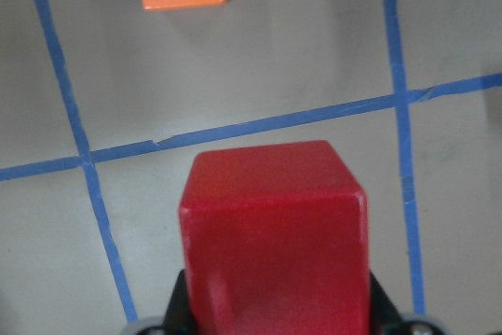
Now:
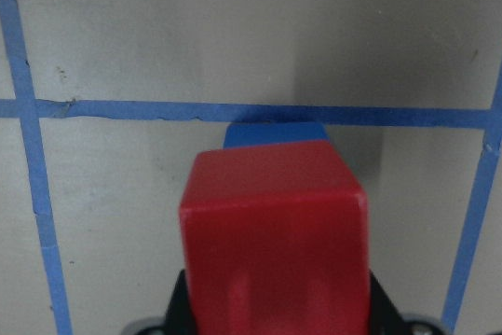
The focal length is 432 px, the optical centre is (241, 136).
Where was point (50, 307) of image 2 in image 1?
[407, 252]
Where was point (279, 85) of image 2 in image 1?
out of view
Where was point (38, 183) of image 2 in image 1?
[405, 152]
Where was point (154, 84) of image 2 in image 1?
[490, 63]
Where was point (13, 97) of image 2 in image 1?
[392, 92]
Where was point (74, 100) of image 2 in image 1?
[435, 85]
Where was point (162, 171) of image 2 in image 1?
[495, 124]
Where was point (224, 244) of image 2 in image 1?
moved
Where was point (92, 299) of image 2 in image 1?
[440, 238]
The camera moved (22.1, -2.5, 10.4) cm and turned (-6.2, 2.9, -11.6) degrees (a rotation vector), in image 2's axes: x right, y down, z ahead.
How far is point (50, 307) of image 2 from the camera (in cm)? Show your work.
Match in image 1: (407, 252)
Lens distortion: small
With the camera's turn undone = (407, 252) rotated by (6.2, -2.9, 11.6) degrees = (358, 229)
Disparity in x = 358 - 50 = 308 px
Pixels from centre = 358 - 241 = 117 px
Depth = (focal length * move right - pixels from centre * move ahead) / disparity = (432 * 22.1 - 117 * 10.4) / 308 = (9547.2 - 1216.8) / 308 = 8330.4 / 308 = 27.0 cm
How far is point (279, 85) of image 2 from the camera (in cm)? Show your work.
Match in image 1: out of view, so can't triangulate
Depth by eye ≈ 21.3 cm
